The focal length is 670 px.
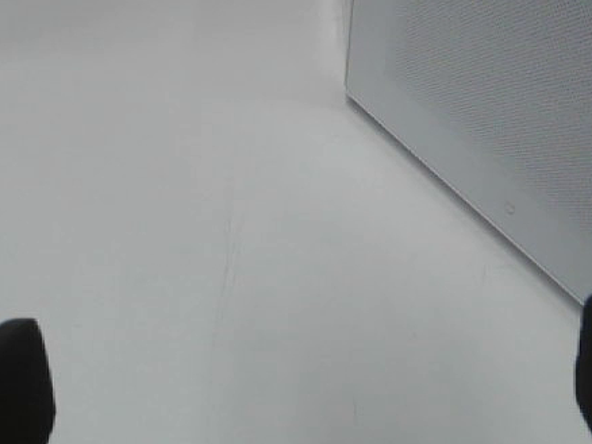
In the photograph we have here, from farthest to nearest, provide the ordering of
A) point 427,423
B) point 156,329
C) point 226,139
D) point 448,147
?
1. point 226,139
2. point 448,147
3. point 156,329
4. point 427,423

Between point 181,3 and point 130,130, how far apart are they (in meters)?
0.18

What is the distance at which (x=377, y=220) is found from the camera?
1.544ft

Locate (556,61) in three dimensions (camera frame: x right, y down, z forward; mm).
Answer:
(139, -86, 351)

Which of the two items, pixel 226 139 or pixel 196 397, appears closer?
pixel 196 397

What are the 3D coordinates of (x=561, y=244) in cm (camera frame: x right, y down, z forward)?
(16.4, 1.4, 41.1)

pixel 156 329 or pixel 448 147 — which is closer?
pixel 156 329

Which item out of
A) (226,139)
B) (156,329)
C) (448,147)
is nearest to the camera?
(156,329)

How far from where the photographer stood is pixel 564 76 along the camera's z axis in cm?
35.1

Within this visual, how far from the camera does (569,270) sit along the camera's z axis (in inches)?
16.35

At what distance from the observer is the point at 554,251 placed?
0.42 m

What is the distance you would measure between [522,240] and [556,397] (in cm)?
10.5

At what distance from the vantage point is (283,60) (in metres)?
0.59

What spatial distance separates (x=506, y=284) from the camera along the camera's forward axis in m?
0.43

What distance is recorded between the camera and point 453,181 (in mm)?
479

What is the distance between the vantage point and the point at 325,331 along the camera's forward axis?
413 mm

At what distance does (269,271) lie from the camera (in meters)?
0.44

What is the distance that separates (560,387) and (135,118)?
36.8 centimetres

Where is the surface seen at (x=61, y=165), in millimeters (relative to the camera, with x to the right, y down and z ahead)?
(-176, -43, 508)

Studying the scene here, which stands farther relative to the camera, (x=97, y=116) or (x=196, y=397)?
(x=97, y=116)

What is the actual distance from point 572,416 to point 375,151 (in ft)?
0.77

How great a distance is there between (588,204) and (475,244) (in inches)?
3.73

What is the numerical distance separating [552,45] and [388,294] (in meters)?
0.18
